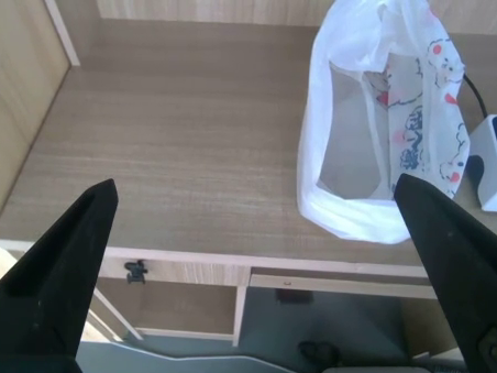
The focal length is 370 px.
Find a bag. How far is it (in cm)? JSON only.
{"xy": [383, 128], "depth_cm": 50.3}
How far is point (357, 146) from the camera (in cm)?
49.2
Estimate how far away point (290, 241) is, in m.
0.420
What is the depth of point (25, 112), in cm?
48.2
